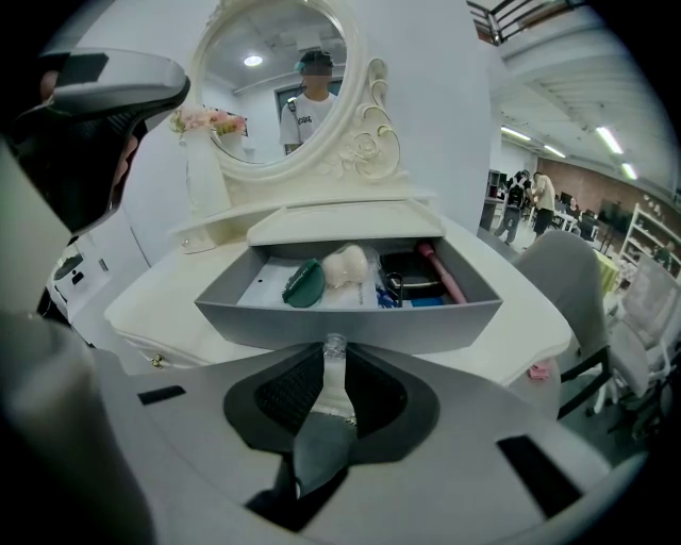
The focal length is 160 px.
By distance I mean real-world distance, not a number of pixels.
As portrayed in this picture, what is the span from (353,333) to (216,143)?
24.06 inches

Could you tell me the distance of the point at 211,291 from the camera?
0.136 metres

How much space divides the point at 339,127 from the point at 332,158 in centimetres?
7.7

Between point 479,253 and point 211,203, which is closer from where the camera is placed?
point 479,253

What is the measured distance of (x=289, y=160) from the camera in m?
0.357

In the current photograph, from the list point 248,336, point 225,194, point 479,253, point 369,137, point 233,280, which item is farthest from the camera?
point 225,194

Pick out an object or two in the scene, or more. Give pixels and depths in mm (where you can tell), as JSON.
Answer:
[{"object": "white puff", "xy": [346, 265]}, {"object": "grey drawer", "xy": [350, 326], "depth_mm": 114}, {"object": "clear drawer knob", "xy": [335, 347]}, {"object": "pink stick", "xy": [441, 271]}]

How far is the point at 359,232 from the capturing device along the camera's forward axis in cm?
17.9

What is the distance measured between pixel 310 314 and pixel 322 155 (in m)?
0.395

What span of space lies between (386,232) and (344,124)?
0.328 metres

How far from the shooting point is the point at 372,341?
0.119 meters

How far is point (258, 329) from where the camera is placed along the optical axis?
125 millimetres

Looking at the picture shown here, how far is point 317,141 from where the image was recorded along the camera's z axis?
1.077 ft

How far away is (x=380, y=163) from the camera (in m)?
0.353

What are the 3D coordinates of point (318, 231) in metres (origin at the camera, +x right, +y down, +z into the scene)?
(-0.024, -0.045, 0.193)

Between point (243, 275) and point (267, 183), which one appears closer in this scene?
point (243, 275)

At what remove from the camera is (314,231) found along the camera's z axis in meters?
0.194

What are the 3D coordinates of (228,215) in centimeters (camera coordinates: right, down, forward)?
(-26.9, -12.8, 34.0)
